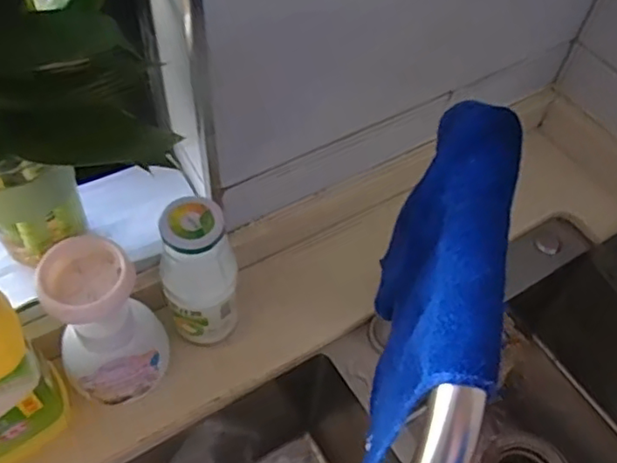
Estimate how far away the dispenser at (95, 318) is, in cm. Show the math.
Edges: (60, 241), (139, 397)
True size ≈ 13.8 cm
Size in the image = √((139 − 60)² + (397 − 241)²) = 175 px
Focal length ≈ 610 px
Distance from the camera = focal length × true size ÷ size in the image = 610 × 13.8 ÷ 175 = 48.1 cm
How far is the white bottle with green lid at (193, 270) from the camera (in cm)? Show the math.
Edges: (200, 196), (200, 344)
True size ≈ 12.6 cm
Size in the image = 344 − 196 = 148 px
Distance from the camera = focal length × true size ÷ size in the image = 610 × 12.6 ÷ 148 = 51.9 cm
